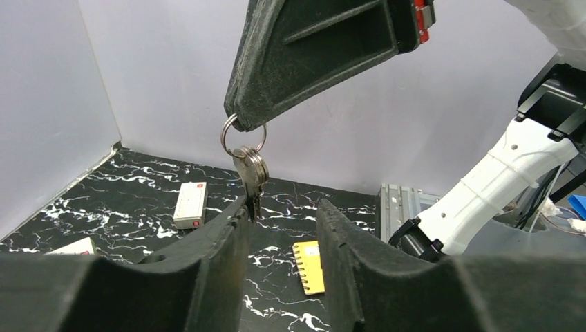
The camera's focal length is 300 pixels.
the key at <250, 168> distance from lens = 13 cm
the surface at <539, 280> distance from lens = 3 cm
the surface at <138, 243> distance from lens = 58 cm
